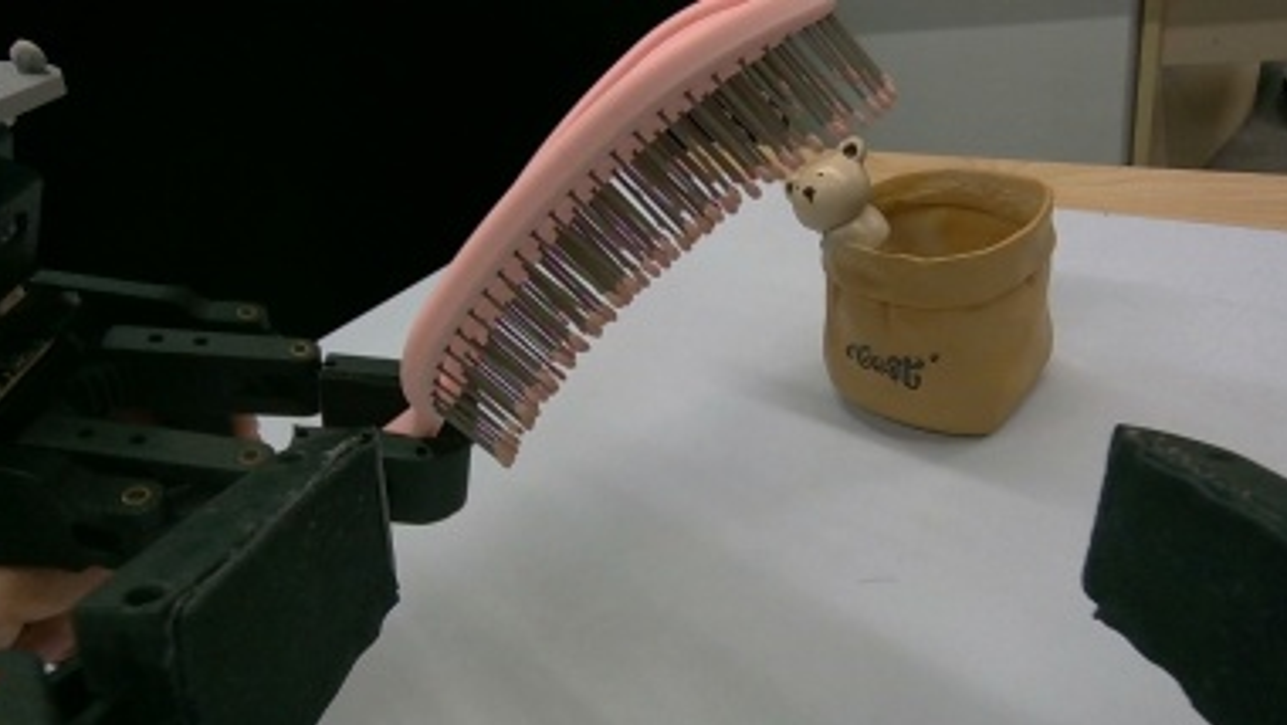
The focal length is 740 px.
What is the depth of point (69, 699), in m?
0.057
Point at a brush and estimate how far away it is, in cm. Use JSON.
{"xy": [662, 174], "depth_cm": 12.9}
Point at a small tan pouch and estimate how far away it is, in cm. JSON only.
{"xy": [936, 296], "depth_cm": 23.7}
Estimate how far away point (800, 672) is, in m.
0.217
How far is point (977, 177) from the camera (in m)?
0.269
